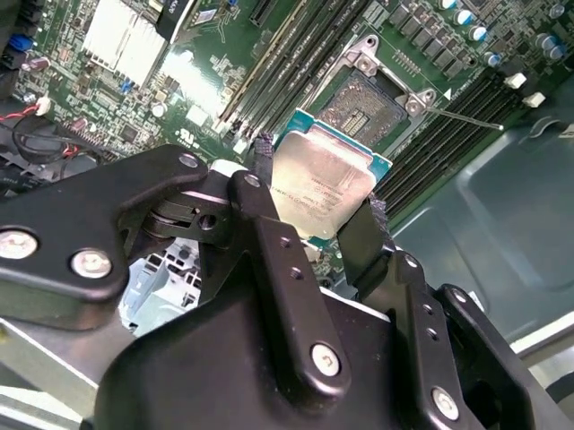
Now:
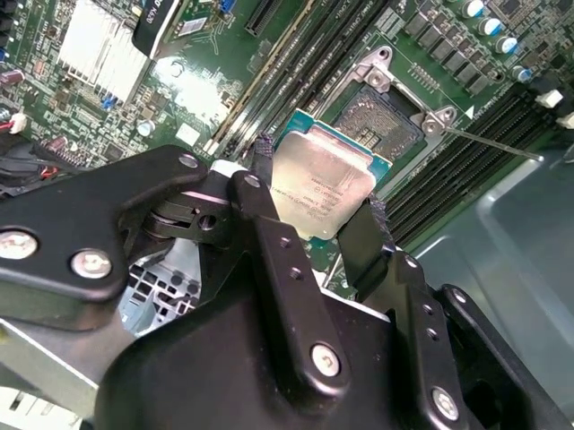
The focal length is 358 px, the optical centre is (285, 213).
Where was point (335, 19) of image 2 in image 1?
[328, 11]
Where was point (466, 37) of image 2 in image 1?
[443, 26]
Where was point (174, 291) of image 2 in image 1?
[182, 264]
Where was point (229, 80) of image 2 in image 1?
[234, 65]
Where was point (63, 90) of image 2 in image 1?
[85, 76]
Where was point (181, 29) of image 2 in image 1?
[197, 18]
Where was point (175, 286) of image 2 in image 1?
[183, 259]
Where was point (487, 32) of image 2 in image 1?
[460, 22]
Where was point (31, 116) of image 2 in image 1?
[55, 100]
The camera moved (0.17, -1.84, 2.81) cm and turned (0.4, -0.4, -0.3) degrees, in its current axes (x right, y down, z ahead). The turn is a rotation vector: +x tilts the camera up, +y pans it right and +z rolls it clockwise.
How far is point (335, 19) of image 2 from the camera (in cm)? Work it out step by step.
In image 1: (328, 11)
Lens distortion: small
Corrected for the turn = (328, 11) rotated by (-0.4, 0.4, 0.3) degrees = (331, 14)
Disparity in y = 14 - 19 = -5 px, too small to triangulate
Depth by eye ~ 19.4 cm
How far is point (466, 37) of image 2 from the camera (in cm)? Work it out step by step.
In image 1: (443, 26)
Lens distortion: small
Corrected for the turn = (443, 26) rotated by (-0.4, 0.4, 0.3) degrees = (446, 29)
Disparity in x = 446 - 466 = -20 px
Pixels from centre = 446 - 285 = 161 px
Depth = (focal length * move right - pixels from centre * move ahead) / disparity = (358 * 0.17 - 161 * 2.81) / (-20) = (60.86 - 452.41) / (-20) = -391.55 / (-20) = 19.6 cm
